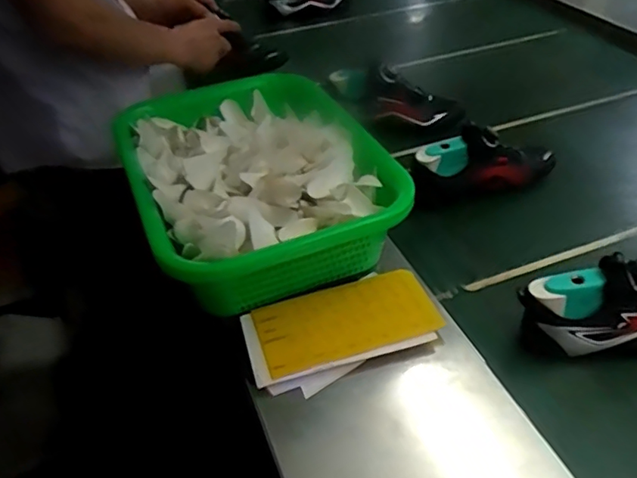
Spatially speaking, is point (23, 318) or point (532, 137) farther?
point (23, 318)

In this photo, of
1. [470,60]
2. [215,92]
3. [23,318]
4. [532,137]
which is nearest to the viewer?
[215,92]

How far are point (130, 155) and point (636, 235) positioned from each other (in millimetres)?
677

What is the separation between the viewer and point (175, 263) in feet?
1.767

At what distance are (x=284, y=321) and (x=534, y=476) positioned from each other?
28.1cm

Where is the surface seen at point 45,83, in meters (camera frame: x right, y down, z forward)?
(-0.424, -0.241, 0.865)

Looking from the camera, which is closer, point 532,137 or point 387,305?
point 387,305

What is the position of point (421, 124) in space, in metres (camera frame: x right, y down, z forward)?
(0.178, -0.199, 0.970)

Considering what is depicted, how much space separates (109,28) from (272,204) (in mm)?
402

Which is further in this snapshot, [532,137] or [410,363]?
[532,137]

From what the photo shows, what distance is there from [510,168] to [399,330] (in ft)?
1.153

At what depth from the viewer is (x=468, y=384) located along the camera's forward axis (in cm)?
54.5

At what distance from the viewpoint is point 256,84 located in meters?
0.839

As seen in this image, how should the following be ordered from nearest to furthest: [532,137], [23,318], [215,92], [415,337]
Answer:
[415,337], [215,92], [532,137], [23,318]

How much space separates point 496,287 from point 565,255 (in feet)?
0.405

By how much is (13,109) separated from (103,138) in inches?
7.38

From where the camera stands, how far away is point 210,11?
1098 millimetres

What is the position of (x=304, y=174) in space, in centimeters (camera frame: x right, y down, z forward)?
(-1.7, -7.8, 67.0)

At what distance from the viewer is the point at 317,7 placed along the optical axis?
148.0cm

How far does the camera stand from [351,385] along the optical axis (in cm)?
55.8

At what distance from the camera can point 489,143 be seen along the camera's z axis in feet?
2.598

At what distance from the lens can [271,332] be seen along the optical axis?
59.4cm

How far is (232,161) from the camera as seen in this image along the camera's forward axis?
686 mm
